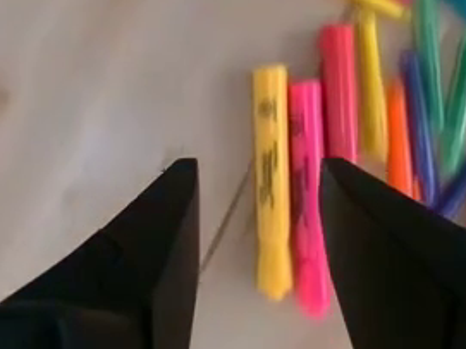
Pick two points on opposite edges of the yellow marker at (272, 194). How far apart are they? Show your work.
Physical size ≈ 12.1 cm
Edge pixels: (270, 66), (275, 299)
Size in pixels = √((275 - 270)² + (299 - 66)²) = 233 px
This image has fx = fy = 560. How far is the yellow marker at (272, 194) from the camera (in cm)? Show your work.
Depth = focal length × physical size / size in pixels = 560 × 12.1 / 233 = 29.1 cm
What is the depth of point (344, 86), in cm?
30.1
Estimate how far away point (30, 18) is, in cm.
30.5
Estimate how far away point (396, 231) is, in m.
0.07
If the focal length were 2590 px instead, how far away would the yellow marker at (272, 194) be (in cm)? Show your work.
Depth = focal length × physical size / size in pixels = 2590 × 12.1 / 233 = 134.5 cm
